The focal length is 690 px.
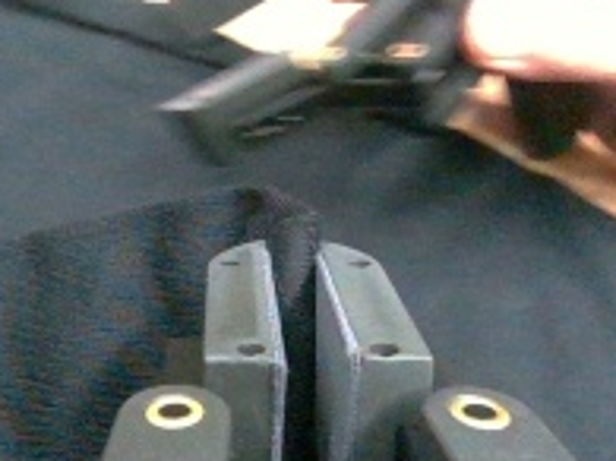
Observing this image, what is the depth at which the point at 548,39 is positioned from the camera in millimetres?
174

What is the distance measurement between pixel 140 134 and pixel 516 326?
0.131m

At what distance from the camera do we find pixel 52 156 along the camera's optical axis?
0.205 m

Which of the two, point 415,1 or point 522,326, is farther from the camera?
point 522,326

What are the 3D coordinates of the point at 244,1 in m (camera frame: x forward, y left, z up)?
(0.247, 0.023, 0.082)

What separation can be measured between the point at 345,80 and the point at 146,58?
10.1 centimetres

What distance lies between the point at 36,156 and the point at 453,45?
0.124 meters

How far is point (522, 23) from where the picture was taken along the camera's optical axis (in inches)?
6.75

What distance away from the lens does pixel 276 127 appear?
19.0cm

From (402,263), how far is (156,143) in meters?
0.087

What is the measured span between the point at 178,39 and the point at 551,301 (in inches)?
6.17

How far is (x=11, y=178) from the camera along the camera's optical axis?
19.5cm

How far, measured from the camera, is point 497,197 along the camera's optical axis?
0.244 metres

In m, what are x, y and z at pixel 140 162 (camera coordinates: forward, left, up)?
(0.213, 0.053, 0.022)

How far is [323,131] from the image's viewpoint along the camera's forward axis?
0.802ft

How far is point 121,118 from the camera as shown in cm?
22.4

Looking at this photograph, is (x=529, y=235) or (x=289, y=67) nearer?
(x=289, y=67)

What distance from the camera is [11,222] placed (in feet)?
0.605

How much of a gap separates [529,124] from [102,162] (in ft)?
0.476

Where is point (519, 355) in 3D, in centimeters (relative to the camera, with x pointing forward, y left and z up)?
(20.3, -5.9, -3.6)
